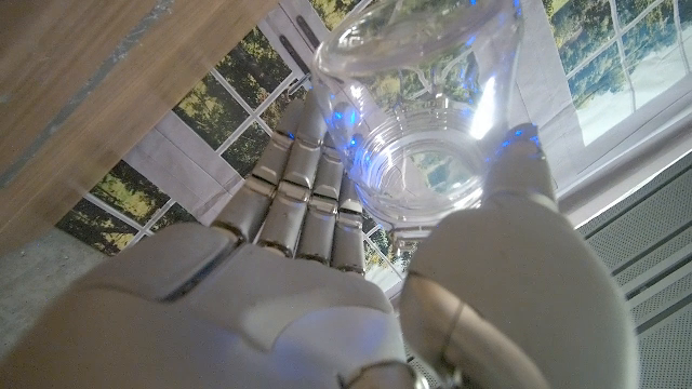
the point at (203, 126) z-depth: 20 inches.
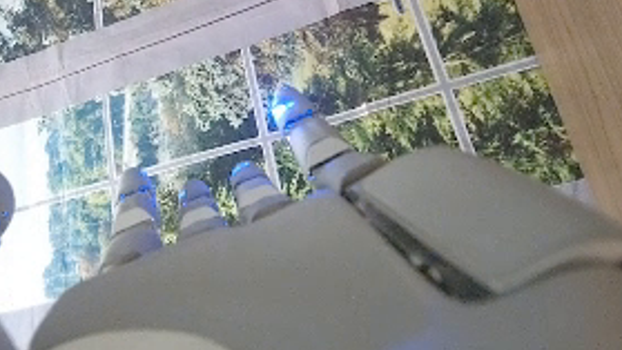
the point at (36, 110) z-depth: 24 inches.
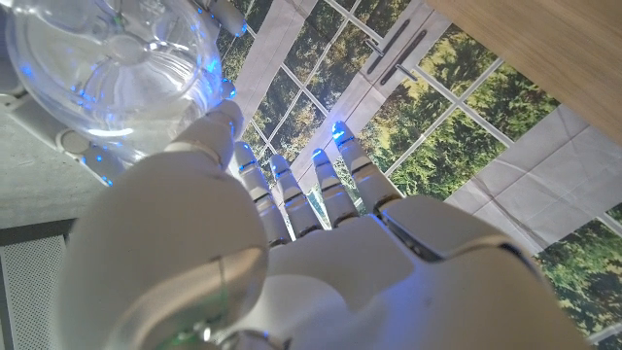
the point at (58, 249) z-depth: 41 inches.
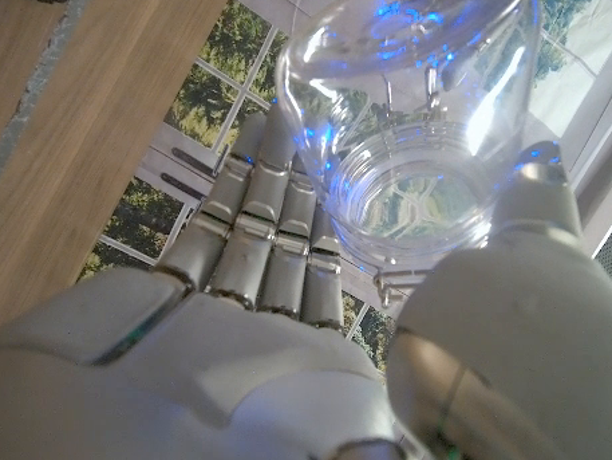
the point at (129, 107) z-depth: 17 inches.
